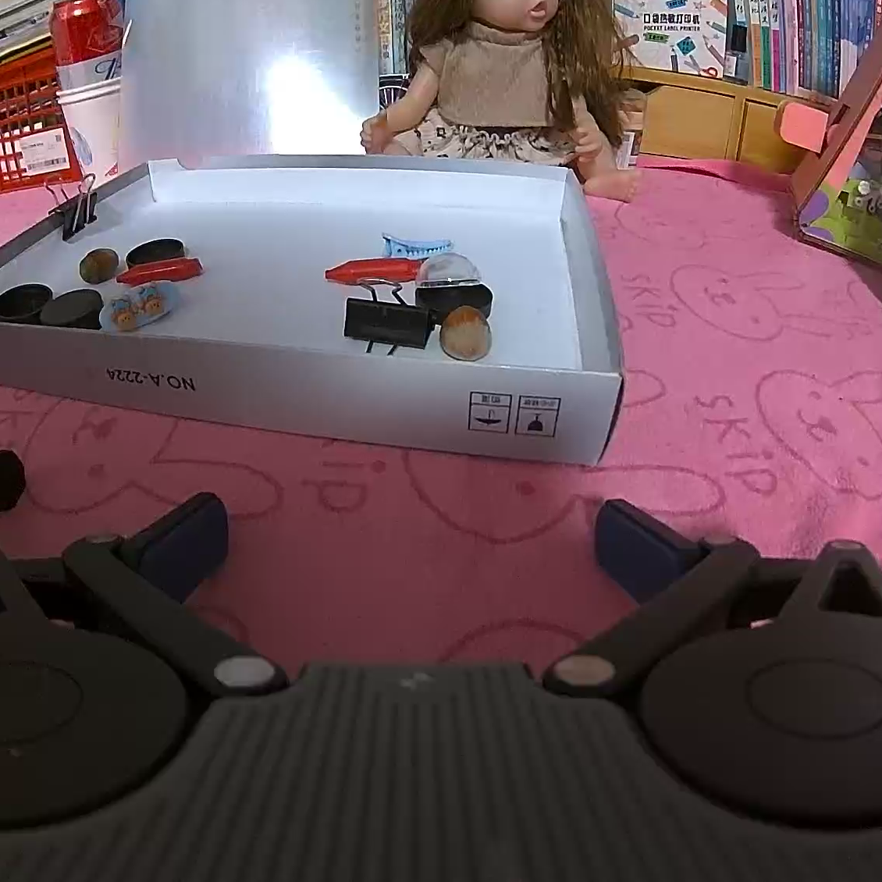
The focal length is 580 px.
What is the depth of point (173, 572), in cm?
10.2
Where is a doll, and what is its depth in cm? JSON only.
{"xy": [511, 30], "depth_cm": 38.1}
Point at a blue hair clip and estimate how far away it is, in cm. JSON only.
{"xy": [394, 249], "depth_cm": 29.0}
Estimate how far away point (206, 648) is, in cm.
6.0
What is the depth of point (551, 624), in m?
0.133
